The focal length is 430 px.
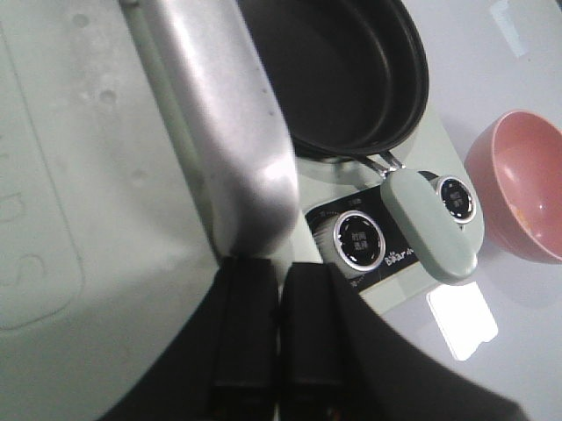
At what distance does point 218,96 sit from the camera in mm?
96

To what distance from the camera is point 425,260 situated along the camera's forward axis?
21.1 cm

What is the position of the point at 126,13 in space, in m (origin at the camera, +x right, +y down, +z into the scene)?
(-0.048, -0.054, 0.133)

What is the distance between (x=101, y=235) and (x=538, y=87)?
55.1 centimetres

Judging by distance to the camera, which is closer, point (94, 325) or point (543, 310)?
point (94, 325)

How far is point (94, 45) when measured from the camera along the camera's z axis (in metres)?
0.126

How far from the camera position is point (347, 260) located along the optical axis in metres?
0.206

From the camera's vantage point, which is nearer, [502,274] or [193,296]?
[193,296]

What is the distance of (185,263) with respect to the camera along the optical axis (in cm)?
12.1

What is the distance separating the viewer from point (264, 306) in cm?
9.1

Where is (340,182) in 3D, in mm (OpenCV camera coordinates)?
(33, -5, 244)

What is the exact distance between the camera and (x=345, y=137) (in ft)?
0.835

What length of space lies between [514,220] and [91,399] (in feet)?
0.980

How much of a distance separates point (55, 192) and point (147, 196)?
23mm

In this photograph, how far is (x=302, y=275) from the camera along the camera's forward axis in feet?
0.338

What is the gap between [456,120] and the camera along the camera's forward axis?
417mm

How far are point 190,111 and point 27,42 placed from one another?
0.059m

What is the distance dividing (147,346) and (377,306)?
5.83 inches

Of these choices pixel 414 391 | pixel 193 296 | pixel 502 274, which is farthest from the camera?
pixel 502 274

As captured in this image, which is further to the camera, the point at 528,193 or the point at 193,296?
the point at 528,193

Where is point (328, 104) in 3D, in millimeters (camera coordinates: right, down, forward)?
(29, -53, 263)

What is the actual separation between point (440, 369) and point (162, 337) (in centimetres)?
7.3

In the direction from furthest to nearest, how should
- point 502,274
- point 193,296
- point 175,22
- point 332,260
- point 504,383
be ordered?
point 502,274 → point 504,383 → point 332,260 → point 193,296 → point 175,22
